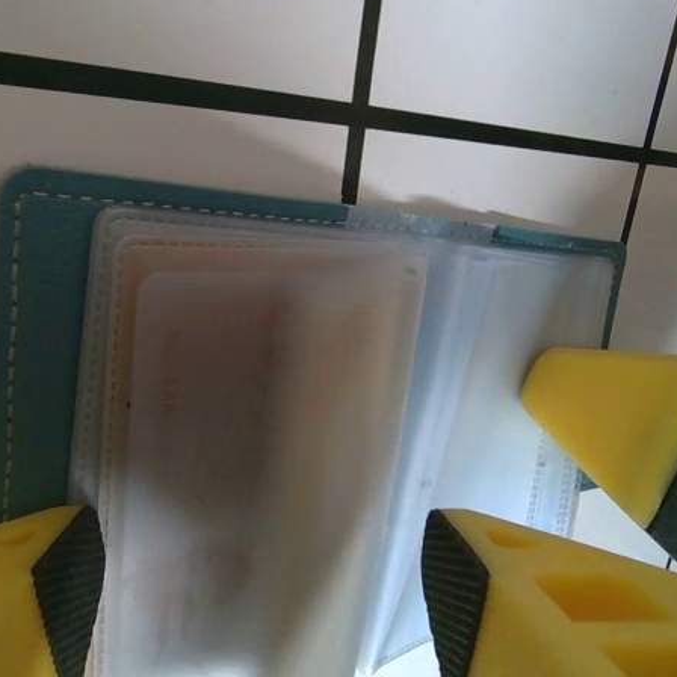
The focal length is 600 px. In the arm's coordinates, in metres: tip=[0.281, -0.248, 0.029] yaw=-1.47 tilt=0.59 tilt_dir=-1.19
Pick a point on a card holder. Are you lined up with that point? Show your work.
Card holder: pixel (41, 348)
Going straight down, the gripper lands at: (222, 495)
Gap right in the picture ~ -0.026 m
Gap up in the picture ~ 0.031 m
Picture right, in the arm's axes = (cos(yaw), sin(yaw)) = (cos(-1.47), sin(-1.47)) = (0.101, -0.995)
Picture up, in the arm's axes = (-sin(yaw), cos(yaw)) = (0.995, 0.101)
Move = gap right * picture right + gap up * picture up = -0.026 * (0.101, -0.995) + 0.031 * (0.995, 0.101) = (0.028, 0.029) m
Goal = tip + move = (0.281, -0.248) + (0.028, 0.029) = (0.309, -0.219) m
Distance to move = sqrt(0.028**2 + 0.029**2) = 0.040 m
Lined up (within 0.02 m)? 0.040 >= 0.02, so no
